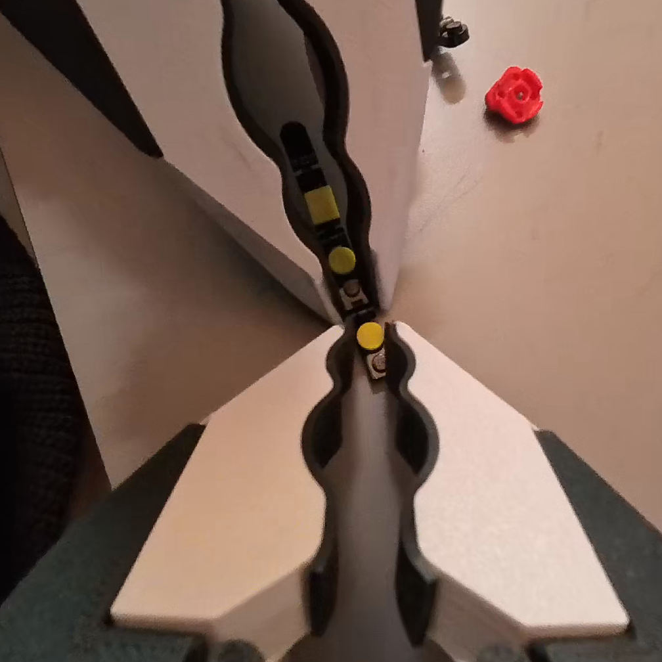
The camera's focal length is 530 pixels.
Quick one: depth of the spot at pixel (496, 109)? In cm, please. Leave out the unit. 17.0
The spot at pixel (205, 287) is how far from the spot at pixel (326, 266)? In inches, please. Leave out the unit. 1.8
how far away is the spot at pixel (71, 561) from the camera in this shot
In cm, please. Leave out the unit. 7.2
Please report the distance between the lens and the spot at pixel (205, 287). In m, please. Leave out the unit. 0.168
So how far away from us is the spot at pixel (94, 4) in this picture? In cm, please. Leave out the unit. 10.7
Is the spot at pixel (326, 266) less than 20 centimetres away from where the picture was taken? Yes.
